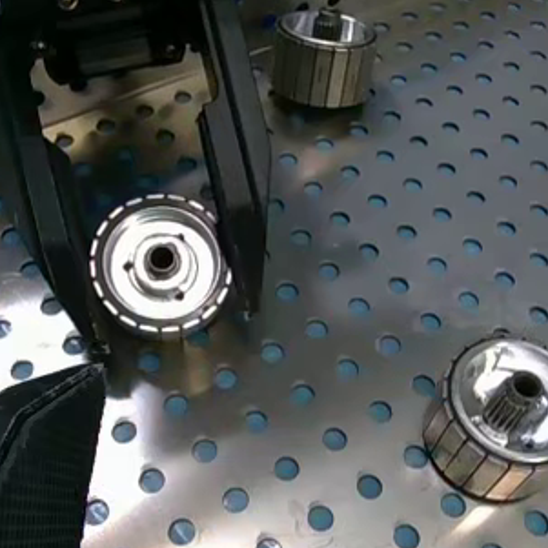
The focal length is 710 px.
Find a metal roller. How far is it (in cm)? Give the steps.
Position in the image: (324, 50)
Opposite edges: (273, 54), (371, 62)
Size in pixels = √((371 - 273)² + (62 - 54)²) = 98 px
Actual size ≈ 3.4 cm
Depth = focal length × actual size / size in pixels = 710 × 3.4 / 98 = 24.6 cm
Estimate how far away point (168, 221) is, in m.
0.181
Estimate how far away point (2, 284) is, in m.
0.203
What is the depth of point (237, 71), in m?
0.175
